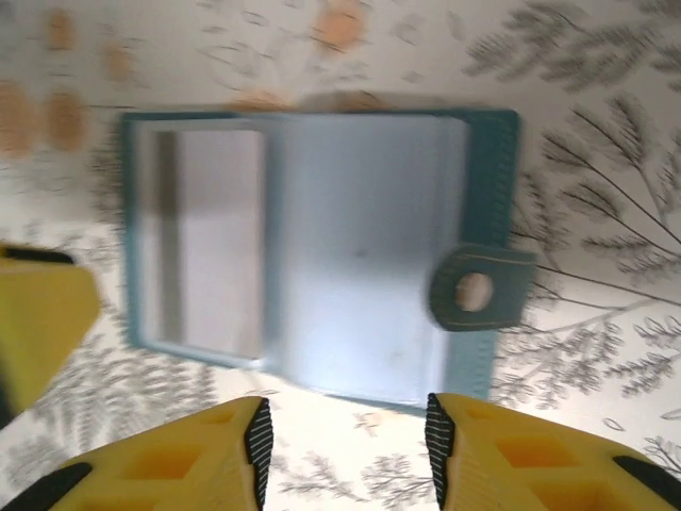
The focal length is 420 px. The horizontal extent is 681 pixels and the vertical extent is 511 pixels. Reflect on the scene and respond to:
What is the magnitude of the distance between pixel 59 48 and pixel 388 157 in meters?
0.168

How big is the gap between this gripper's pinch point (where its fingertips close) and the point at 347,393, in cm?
5.8

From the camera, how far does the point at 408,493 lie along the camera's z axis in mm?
159

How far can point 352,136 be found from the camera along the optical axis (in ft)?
0.445

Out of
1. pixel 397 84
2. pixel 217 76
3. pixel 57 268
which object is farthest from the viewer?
pixel 217 76

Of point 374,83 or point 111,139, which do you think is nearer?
point 374,83

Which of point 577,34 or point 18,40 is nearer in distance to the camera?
point 577,34

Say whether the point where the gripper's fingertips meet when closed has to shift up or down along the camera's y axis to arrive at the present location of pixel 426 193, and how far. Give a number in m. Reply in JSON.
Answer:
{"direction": "up", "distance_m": 0.055}

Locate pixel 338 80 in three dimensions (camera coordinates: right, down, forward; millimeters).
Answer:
(-2, -61, 144)

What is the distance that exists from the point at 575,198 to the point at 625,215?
0.014 meters

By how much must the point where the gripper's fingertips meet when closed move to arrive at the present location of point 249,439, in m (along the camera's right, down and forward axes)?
(-0.018, -0.002, -0.018)

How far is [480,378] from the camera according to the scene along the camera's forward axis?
0.135m

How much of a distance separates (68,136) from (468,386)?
20.7 centimetres

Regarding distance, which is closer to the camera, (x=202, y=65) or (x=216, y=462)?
(x=216, y=462)

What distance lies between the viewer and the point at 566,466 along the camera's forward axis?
0.061 meters

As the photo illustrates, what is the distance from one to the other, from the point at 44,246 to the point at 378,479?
7.85 inches

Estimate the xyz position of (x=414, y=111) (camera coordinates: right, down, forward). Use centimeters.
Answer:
(2.3, -4.7, 13.7)

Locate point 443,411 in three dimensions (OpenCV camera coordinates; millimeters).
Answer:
(19, 30, 81)

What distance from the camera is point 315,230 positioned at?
145 mm

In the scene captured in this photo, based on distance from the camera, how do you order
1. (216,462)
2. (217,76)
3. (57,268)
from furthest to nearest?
(217,76)
(57,268)
(216,462)

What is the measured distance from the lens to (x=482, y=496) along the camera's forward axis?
0.061m

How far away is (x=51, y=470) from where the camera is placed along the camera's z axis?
24.1 centimetres

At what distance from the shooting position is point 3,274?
0.314 feet

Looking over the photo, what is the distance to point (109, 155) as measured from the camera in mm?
188

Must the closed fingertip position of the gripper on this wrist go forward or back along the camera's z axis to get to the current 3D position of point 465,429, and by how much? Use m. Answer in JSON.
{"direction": "back", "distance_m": 0.022}

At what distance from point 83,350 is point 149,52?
0.151 metres

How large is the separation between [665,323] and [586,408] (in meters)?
0.035
